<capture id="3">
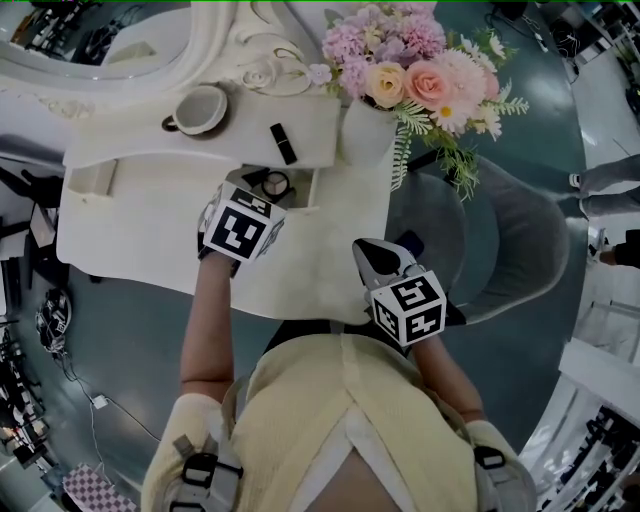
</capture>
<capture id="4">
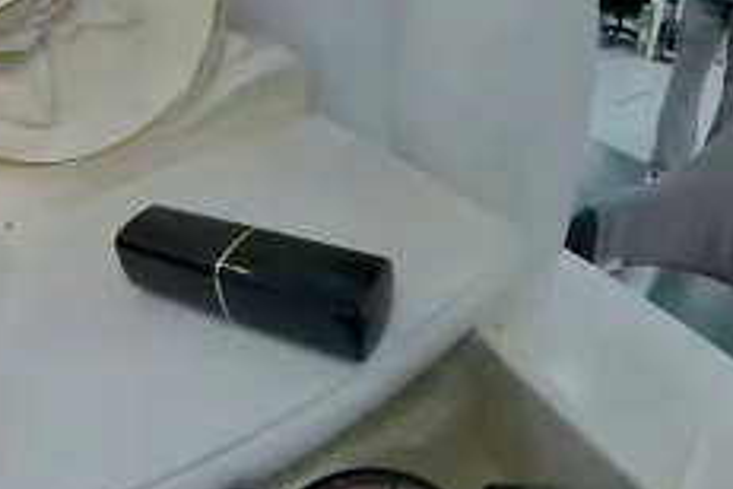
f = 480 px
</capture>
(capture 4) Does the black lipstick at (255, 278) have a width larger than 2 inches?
no
